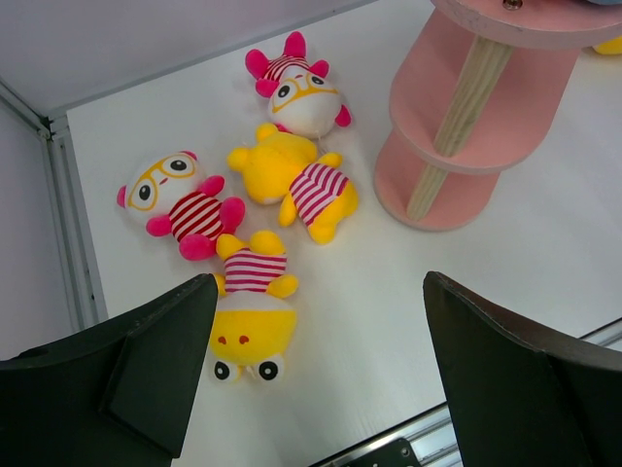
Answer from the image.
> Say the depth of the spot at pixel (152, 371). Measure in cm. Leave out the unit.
9.4
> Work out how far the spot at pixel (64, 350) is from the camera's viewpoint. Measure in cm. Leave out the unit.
7.5
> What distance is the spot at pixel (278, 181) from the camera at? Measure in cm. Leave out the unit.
53.8
